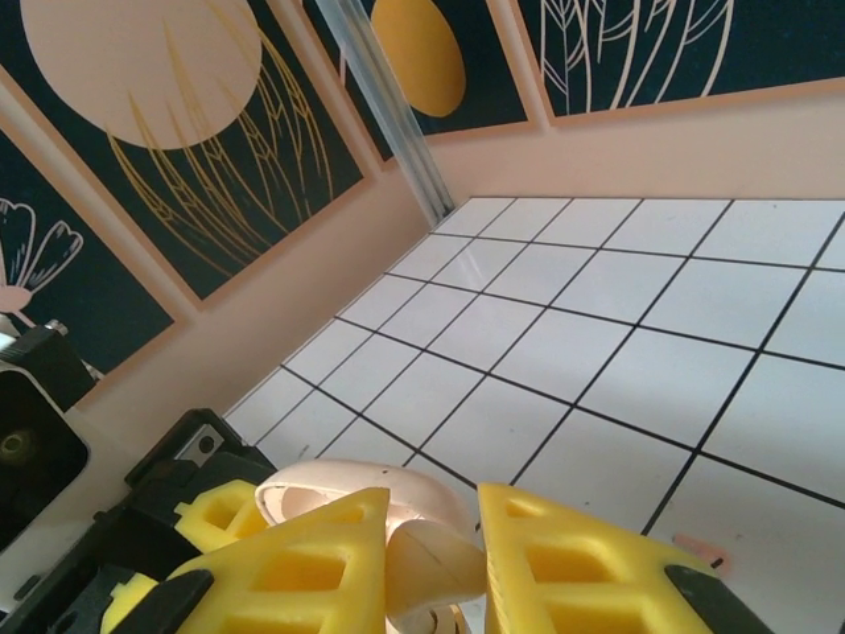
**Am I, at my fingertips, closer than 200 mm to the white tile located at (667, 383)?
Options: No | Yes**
No

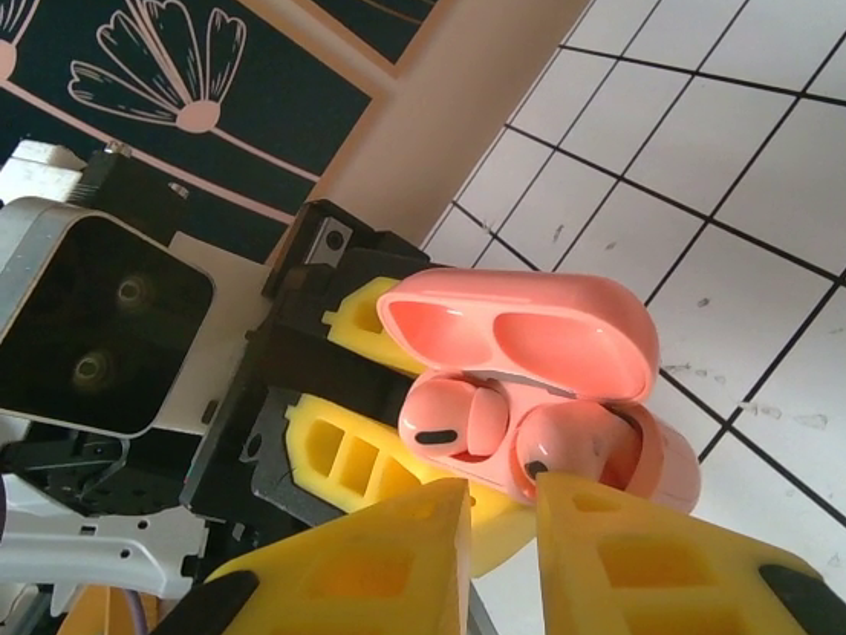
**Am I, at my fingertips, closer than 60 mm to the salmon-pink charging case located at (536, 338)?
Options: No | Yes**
Yes

